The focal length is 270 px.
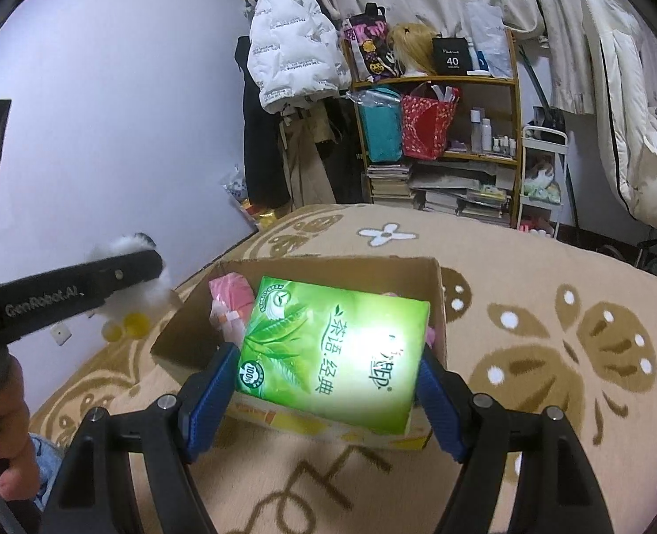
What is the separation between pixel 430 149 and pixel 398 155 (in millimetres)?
154

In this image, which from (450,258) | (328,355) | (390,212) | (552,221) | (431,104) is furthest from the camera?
(552,221)

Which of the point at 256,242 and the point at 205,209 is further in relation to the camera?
the point at 205,209

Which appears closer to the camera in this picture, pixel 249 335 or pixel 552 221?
pixel 249 335

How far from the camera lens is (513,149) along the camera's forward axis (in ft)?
2.728

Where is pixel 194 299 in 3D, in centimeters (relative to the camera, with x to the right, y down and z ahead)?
(-14.4, 3.4, 26.8)

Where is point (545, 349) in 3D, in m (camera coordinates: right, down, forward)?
(0.257, 0.095, 0.235)

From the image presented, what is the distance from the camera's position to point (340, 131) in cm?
121.5

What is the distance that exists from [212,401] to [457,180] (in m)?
1.208

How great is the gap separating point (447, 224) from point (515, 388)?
1.177 feet

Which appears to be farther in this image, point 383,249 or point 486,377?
point 383,249

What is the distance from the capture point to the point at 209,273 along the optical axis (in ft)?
0.959

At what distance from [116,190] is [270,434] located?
113.8 cm

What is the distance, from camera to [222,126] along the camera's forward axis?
1138mm

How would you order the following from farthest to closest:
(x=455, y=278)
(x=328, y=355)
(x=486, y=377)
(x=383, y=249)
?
(x=383, y=249) > (x=455, y=278) > (x=486, y=377) > (x=328, y=355)

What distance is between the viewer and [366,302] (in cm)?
10.4

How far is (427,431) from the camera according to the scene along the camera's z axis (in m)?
0.162

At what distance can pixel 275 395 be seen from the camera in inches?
3.69

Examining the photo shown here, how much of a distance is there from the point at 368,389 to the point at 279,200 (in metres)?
1.220

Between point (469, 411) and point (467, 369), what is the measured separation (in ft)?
0.736

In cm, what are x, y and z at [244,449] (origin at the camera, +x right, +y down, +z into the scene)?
(-8.4, 18.4, 22.1)

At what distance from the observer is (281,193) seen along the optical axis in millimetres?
1218

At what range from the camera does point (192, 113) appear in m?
1.006
